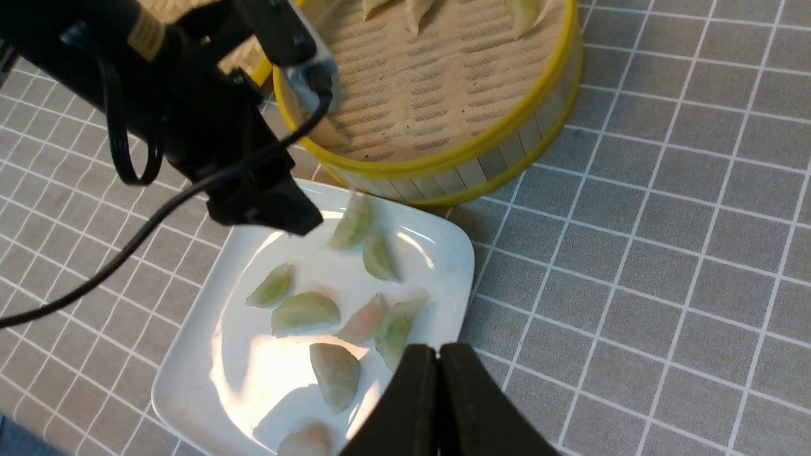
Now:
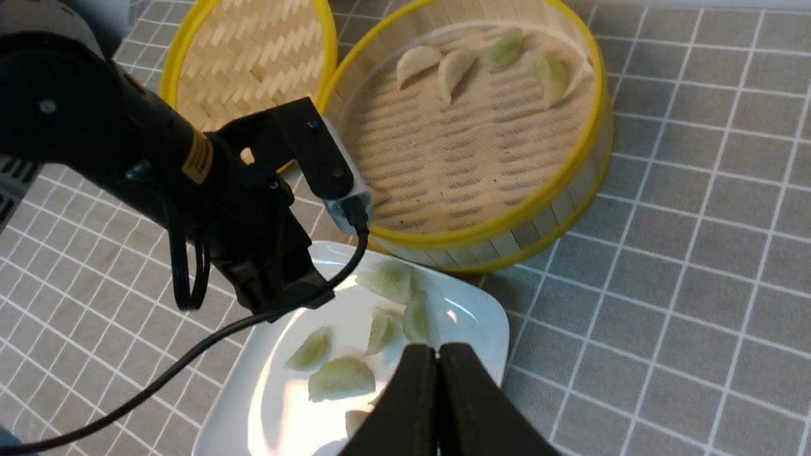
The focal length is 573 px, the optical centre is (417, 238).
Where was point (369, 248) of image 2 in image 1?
[335, 184]
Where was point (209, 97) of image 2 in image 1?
hidden
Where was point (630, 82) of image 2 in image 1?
[600, 13]
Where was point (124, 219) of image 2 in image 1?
[75, 162]
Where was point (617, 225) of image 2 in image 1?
[583, 155]
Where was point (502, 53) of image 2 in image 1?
out of view
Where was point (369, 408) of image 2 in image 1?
[333, 341]
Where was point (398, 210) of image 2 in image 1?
[363, 144]
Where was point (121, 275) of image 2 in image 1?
[73, 219]
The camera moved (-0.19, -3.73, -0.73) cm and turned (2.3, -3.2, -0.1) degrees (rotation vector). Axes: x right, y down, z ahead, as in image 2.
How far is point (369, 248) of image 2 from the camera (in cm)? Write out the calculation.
In image 1: (335, 184)
Lens distortion: small
With the camera's turn undone = (335, 184) rotated by (-2.3, 3.2, 0.1) degrees = (368, 207)
Disparity in y = 207 - 248 = -41 px
Pixels from centre = 207 - 238 = -31 px
Depth = (focal length * move down - pixels from centre * move ahead) / disparity = (573 * (-3.73) - (-31) * (-0.73)) / (-41) = (-2137.29 - 22.63) / (-41) = -2159.92 / (-41) = 52.7 cm
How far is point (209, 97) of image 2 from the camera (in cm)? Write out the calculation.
In image 1: hidden, so can't triangulate
Estimated depth ≈ 70.2 cm
